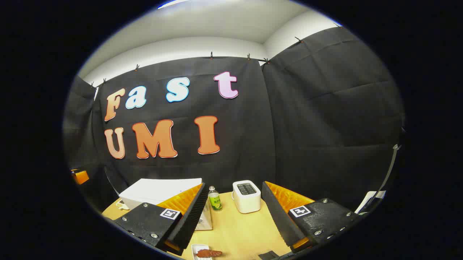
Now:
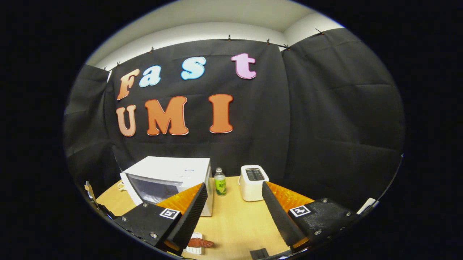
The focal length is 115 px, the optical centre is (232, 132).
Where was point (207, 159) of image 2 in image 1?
[199, 179]
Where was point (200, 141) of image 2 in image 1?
[190, 163]
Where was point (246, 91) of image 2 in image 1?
[229, 111]
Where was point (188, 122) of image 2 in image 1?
[176, 145]
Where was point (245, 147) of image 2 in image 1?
[234, 164]
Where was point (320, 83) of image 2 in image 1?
[300, 96]
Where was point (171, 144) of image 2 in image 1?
[162, 167]
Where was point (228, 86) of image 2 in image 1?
[212, 107]
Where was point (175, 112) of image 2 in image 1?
[163, 136]
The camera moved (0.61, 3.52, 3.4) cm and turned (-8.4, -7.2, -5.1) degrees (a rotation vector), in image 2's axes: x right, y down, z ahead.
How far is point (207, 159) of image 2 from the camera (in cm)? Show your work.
Match in image 1: (199, 179)
Lens distortion: too large to triangulate
Depth ≈ 60.5 cm
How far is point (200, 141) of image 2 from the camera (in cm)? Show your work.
Match in image 1: (190, 163)
Lens distortion: too large to triangulate
Depth ≈ 80.7 cm
